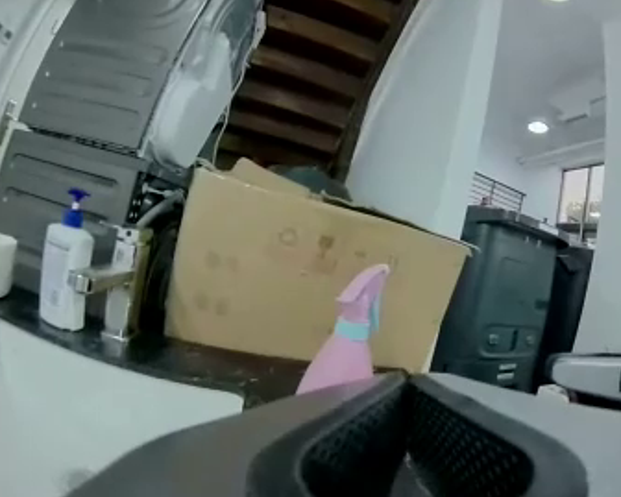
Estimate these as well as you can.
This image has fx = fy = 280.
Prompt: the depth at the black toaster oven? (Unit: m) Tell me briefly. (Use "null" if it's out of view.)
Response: null

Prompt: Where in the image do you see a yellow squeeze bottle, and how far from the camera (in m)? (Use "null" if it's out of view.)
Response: null

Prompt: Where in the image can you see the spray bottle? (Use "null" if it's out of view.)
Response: (x=346, y=331)

